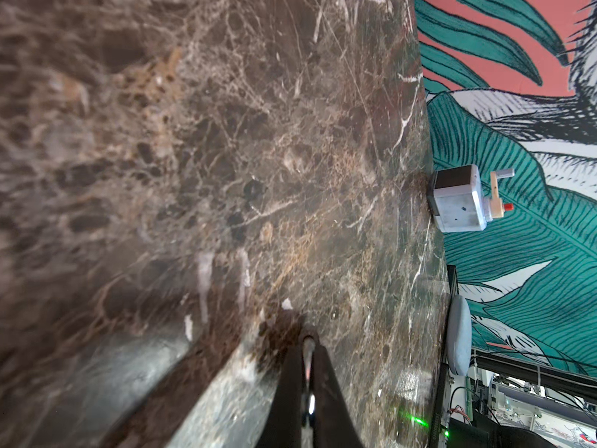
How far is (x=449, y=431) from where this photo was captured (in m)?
0.37

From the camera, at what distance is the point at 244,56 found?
0.10 meters

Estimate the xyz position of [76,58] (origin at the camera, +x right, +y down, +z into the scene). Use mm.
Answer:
(-55, -38, 63)

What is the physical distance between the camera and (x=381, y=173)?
0.22 meters

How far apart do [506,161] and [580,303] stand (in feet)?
1.04

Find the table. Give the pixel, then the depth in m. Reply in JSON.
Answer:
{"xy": [303, 136], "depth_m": 0.134}

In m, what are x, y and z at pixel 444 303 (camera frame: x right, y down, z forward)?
(0.278, 0.140, 0.473)

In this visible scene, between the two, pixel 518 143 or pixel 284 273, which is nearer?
pixel 284 273

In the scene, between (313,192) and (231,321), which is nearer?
(231,321)

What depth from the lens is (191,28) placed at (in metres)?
0.09

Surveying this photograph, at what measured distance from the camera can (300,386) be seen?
7.5 centimetres

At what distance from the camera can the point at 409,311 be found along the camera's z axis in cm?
28.9

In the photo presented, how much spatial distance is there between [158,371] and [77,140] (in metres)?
0.07

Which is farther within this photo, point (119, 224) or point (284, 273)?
point (284, 273)

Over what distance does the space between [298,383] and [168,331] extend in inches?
1.70

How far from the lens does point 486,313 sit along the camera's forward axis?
60.1 centimetres

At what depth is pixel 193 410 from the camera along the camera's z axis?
88 mm

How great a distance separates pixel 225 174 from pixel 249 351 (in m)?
0.07
